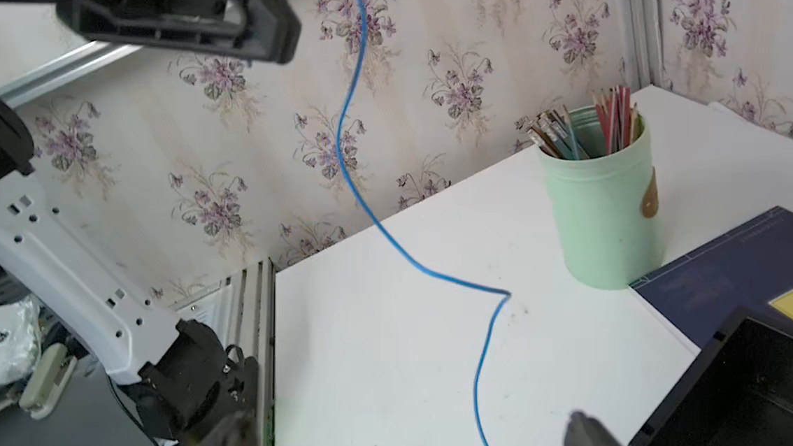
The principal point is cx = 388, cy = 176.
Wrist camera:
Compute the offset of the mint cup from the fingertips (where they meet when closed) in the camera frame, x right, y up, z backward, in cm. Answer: 19.1, 3.4, -35.1
